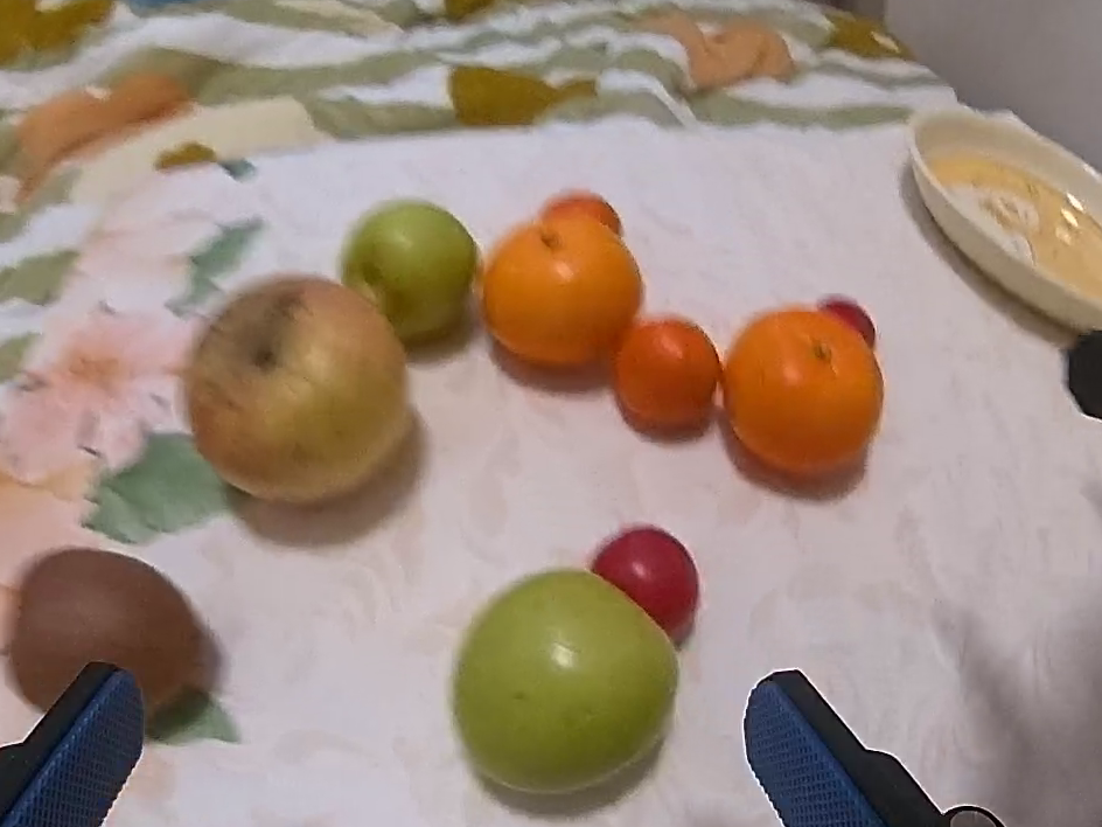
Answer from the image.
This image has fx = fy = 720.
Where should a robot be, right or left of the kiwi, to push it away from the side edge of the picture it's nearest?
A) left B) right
A

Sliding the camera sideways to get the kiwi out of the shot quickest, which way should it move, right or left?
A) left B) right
B

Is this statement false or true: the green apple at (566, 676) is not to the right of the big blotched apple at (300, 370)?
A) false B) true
A

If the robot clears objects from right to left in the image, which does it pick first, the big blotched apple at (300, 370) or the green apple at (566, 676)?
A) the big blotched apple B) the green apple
B

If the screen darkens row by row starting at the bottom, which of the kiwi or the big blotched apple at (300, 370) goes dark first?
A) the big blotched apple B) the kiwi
B

